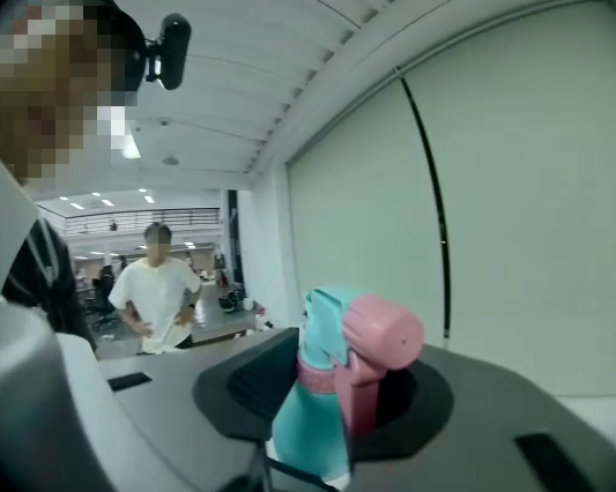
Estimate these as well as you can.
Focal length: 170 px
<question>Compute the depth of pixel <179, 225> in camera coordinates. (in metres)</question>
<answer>Pixel <179, 225> appears at a camera distance of 5.357 m.</answer>
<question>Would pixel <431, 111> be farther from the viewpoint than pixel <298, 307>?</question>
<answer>nope</answer>
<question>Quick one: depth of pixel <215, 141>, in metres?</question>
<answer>Looking through the camera, pixel <215, 141> is about 2.043 m away.</answer>
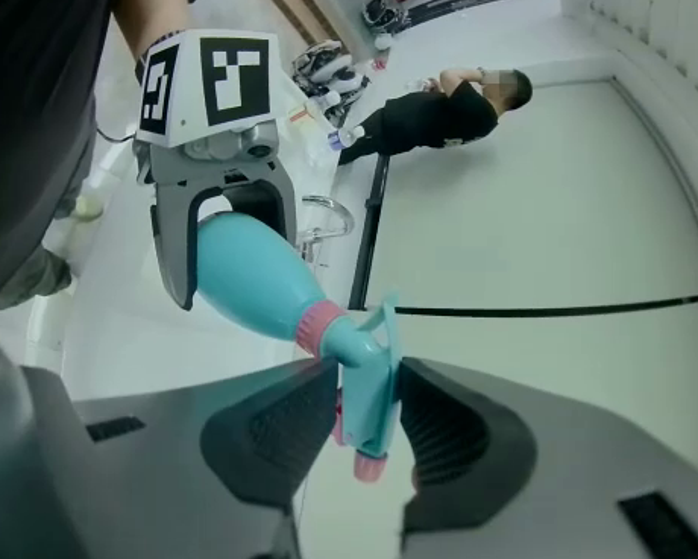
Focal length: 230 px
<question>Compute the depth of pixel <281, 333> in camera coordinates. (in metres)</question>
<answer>Pixel <281, 333> appears at a camera distance of 0.142 m.</answer>
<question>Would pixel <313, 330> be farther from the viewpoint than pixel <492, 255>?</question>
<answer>nope</answer>
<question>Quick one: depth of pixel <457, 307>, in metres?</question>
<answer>Looking through the camera, pixel <457, 307> is about 1.117 m away.</answer>
